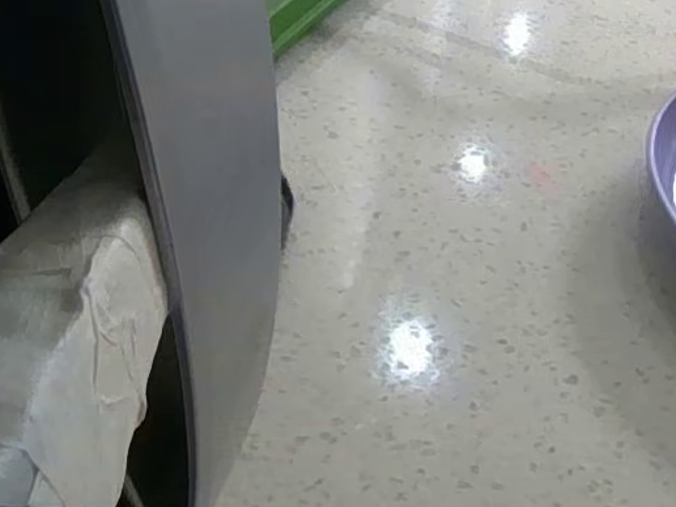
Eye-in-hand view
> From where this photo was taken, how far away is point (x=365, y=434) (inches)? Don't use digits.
Eleven inches
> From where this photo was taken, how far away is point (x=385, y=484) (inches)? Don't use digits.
Ten inches
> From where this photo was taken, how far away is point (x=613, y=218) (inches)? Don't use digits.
Fourteen inches
